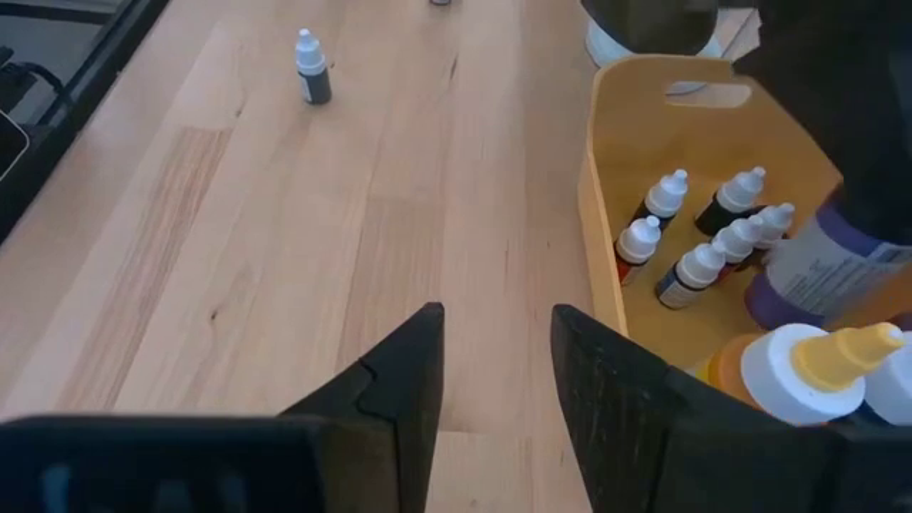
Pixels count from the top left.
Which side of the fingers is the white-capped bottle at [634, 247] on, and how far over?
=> Right 7.2 centimetres.
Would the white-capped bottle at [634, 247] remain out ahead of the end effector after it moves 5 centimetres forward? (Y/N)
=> Y.
